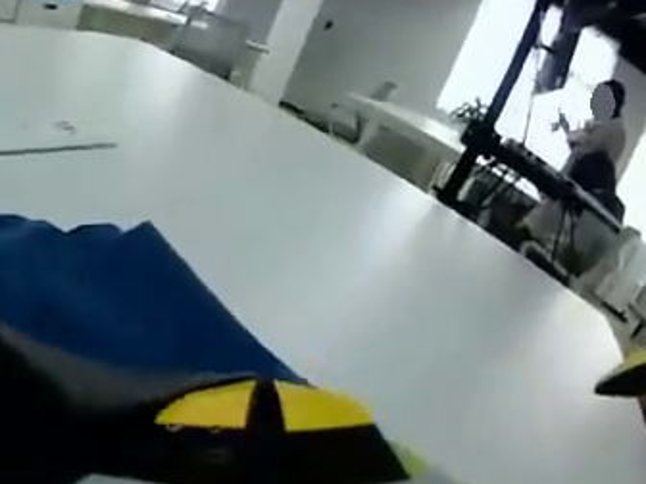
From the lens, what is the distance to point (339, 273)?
0.951ft

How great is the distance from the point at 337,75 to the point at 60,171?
16.368 ft

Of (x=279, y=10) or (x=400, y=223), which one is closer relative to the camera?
(x=400, y=223)

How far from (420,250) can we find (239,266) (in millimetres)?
223

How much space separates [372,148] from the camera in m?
2.390

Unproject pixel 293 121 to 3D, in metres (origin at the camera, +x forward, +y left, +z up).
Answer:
(0.670, 0.048, 0.204)

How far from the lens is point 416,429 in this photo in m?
0.188

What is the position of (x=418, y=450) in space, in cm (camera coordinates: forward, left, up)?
(17.5, -4.9, -10.0)

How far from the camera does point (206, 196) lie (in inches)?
11.69

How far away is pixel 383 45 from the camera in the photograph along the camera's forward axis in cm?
450.7

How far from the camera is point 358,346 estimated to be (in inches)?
8.92

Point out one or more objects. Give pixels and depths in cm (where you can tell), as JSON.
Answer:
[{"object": "dark blue garment", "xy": [83, 302], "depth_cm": 14.6}, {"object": "standing person", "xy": [593, 139]}]

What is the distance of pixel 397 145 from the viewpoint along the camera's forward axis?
2.373 meters

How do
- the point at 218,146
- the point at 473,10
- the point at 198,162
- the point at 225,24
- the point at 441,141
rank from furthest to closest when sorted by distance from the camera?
1. the point at 473,10
2. the point at 225,24
3. the point at 441,141
4. the point at 218,146
5. the point at 198,162

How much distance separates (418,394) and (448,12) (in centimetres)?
506.8

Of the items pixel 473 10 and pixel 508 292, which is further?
pixel 473 10

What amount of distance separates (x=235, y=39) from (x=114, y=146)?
8.315 ft

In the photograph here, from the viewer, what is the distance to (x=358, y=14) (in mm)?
4510
